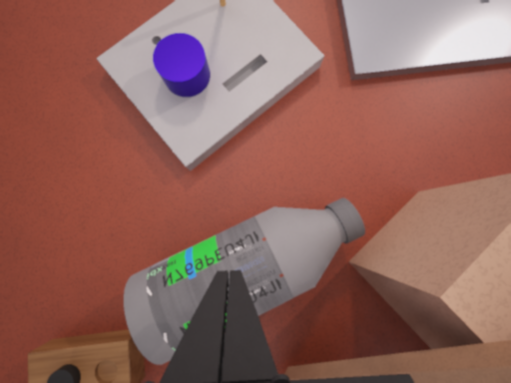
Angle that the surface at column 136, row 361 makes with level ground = 90°
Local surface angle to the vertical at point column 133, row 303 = 61°
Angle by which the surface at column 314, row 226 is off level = 35°
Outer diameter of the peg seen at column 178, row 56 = 3.8 cm
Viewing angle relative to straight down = 7°
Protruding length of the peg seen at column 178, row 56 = 2.4 cm
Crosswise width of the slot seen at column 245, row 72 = 0.9 cm
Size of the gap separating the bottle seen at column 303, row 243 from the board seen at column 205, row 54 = 5.9 cm
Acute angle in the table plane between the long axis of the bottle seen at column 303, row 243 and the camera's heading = 61°
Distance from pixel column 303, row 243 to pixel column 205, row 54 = 15.1 cm
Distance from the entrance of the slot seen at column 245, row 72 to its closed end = 0.9 cm
